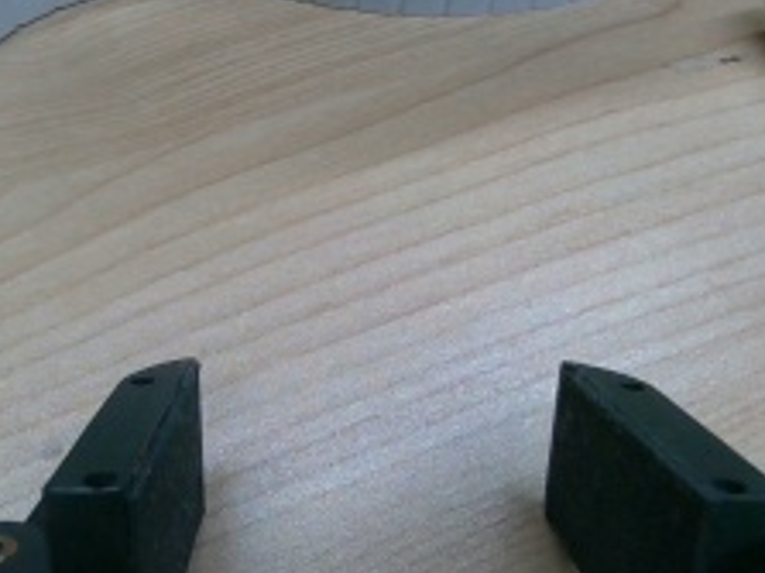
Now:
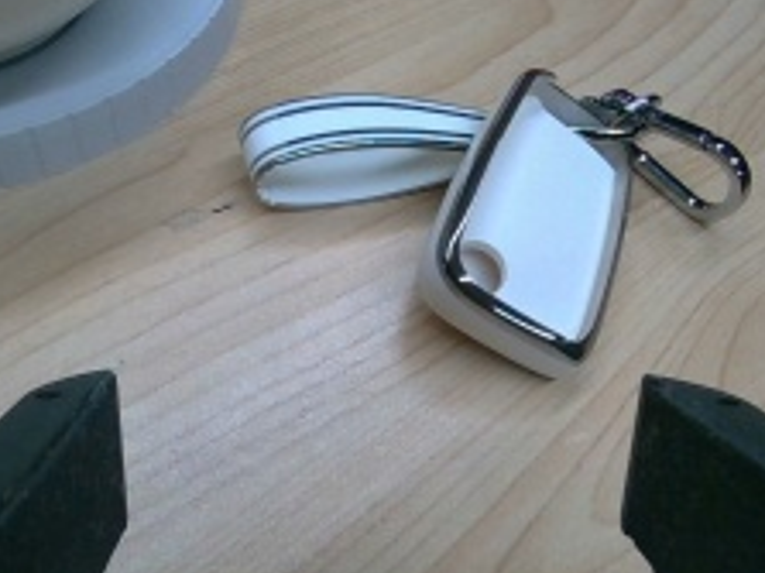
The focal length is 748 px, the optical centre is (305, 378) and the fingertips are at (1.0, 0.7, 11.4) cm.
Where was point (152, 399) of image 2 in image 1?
[677, 227]
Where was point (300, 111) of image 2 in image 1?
out of view
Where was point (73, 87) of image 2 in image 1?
out of view
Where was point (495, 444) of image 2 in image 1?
out of view
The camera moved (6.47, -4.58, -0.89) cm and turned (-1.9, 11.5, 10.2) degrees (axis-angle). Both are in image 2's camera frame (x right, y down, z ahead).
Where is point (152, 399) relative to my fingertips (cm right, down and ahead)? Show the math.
In image 1: (677, 227)
Lens distortion: small
With the camera's turn undone = (677, 227) rotated by (1.9, -11.5, -10.2) degrees = (476, 166)
Shift in x = 476 - 152 = 324 px
Pixels from centre = 476 - 305 = 171 px
Depth = (focal length · move right - pixels from centre · move ahead) / shift = (748 · 6.47 - 171 · (-0.89)) / 324 = (4839.56 - (-152.19)) / 324 = 4991.75 / 324 = 15.4 cm
Right of the camera = (x - centre x) · depth / focal length = (152 - 305) · 15.4 / 748 = -3.2 cm
Down from the camera = (y - centre y) · depth / focal length = (399 - 378) · 15.4 / 748 = 0.4 cm
From the fingertips = (right, down, depth) - fingertips = (-3.2, 0.4, 15.4) - (1.0, 0.7, 11.4) = (-4.2, -0.3, 4.0) cm
Between the fingers? no
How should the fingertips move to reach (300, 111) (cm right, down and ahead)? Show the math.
In image 1: out of view, so can't triangulate
Depth ≈ 17.0 cm
Right of the camera = (x - centre x) · depth / focal length = (300 - 305) · 17.0 / 748 = -0.1 cm
Down from the camera = (y - centre y) · depth / focal length = (111 - 378) · 17.0 / 748 = -6.1 cm
From the fingertips = (right, down, depth) - fingertips = (-0.1, -6.1, 17.0) - (1.0, 0.7, 11.4) = (-1.1, -6.8, 5.6) cm
Between the fingers? no
